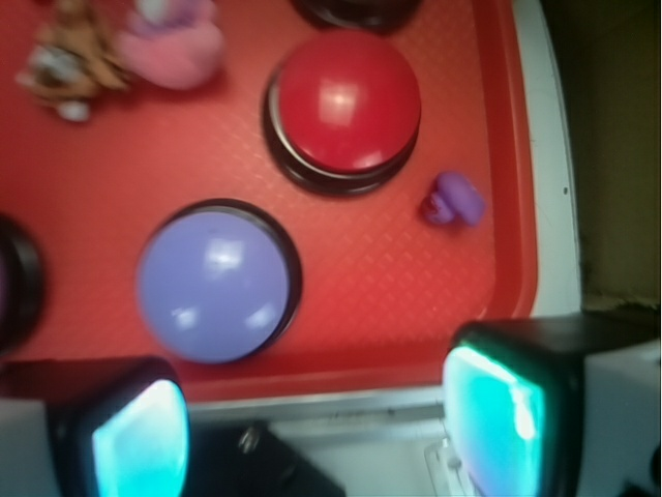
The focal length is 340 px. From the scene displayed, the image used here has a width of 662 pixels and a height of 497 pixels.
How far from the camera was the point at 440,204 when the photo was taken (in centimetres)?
17.8

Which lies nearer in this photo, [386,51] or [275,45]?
[386,51]

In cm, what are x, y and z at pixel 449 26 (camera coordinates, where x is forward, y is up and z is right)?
(19.5, 13.6, 8.1)

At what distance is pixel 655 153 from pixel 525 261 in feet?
0.307

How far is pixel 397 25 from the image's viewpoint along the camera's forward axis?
0.593 ft

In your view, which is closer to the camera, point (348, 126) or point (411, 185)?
point (348, 126)

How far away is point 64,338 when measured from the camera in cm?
17.7

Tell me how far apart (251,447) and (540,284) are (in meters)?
0.187

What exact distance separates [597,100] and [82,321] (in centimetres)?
33.2

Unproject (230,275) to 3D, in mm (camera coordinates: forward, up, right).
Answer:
(150, -10, -37)

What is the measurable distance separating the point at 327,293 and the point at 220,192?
0.080 m

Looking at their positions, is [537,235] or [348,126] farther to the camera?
[537,235]

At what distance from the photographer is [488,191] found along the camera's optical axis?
7.68 inches

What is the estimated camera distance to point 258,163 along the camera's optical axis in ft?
0.610

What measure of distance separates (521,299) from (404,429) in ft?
0.319

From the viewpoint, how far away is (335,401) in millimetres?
177

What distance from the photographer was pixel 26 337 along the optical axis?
0.574ft

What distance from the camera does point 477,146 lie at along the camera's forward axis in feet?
0.639

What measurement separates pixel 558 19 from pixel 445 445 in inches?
10.83

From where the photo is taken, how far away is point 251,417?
0.569 ft

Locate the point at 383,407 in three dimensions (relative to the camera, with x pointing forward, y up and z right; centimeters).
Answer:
(18.3, -8.3, 3.7)
